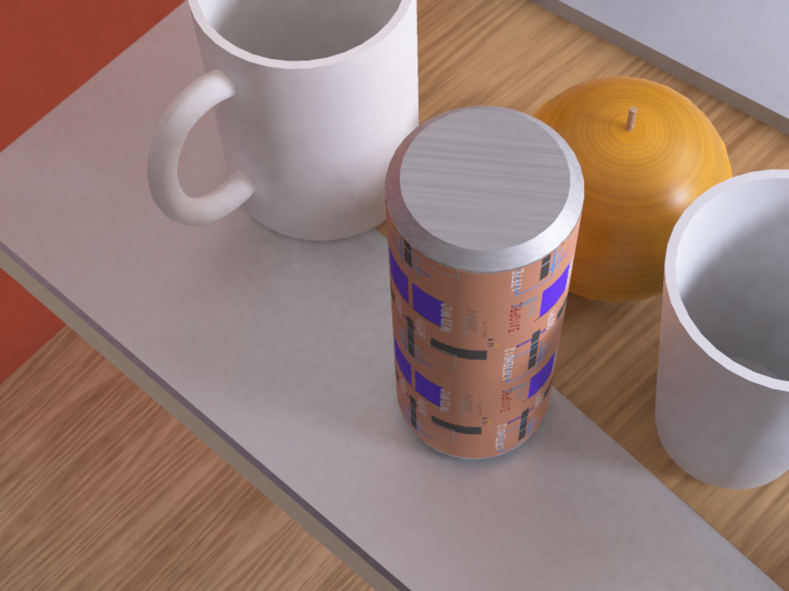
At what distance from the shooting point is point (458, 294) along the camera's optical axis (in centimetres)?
36.5

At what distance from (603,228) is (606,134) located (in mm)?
31

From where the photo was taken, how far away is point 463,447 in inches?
17.91

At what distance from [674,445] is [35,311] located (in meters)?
0.936

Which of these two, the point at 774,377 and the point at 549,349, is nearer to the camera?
the point at 549,349

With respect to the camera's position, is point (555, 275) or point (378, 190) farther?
point (378, 190)

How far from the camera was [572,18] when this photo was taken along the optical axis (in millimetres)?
557

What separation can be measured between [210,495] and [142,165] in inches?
29.98

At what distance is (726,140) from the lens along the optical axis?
20.81 inches

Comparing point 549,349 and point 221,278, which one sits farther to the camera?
point 221,278

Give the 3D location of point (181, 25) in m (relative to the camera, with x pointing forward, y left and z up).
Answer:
(0.564, 0.087, 0.111)

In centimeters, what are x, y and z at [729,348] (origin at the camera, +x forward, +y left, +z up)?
(47.5, -11.6, -1.9)

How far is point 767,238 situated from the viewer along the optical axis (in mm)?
425

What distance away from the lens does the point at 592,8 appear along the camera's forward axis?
551 millimetres

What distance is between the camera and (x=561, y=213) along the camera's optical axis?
14.03 inches

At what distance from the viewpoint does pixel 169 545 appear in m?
1.230

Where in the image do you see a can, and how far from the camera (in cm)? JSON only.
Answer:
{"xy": [479, 274], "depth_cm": 35.4}

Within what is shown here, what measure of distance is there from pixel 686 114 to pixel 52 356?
0.979 m
